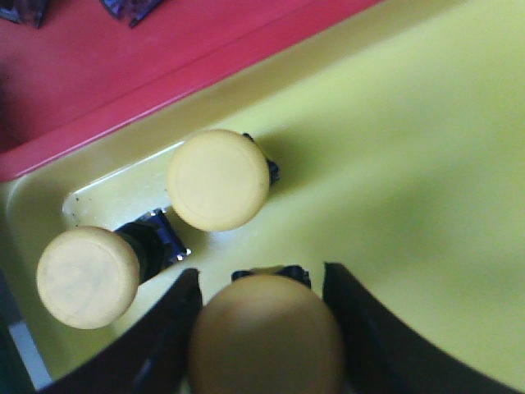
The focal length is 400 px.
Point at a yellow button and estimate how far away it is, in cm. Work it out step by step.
Pixel: (217, 171)
Opposite edges: (167, 180), (269, 180)
Size in pixels = 269 - 167 = 102 px
Real size: about 3.8 cm
Distance from the camera = focal length * real size / size in pixels = 400 * 3.8 / 102 = 14.9 cm
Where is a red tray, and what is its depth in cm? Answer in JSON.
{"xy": [80, 77], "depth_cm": 23.0}
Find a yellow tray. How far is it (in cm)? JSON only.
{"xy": [389, 118], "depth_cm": 22.1}
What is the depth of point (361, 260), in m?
0.221
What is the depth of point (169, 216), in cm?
22.6
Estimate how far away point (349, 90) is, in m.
0.222
